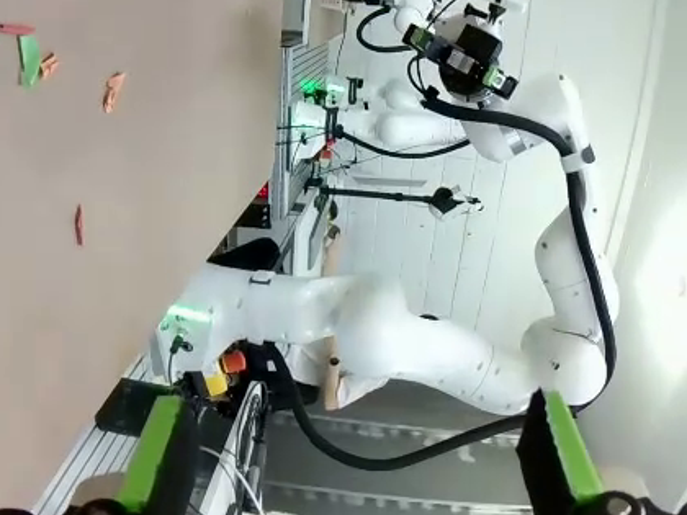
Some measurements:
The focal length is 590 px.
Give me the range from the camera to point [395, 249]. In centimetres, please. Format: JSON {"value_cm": 388.9}
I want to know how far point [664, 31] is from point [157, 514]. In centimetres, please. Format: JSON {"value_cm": 379.5}
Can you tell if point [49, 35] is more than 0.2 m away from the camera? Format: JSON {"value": true}
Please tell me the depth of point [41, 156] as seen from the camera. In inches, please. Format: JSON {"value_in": 12.8}
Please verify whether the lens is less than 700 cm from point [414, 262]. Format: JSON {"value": true}
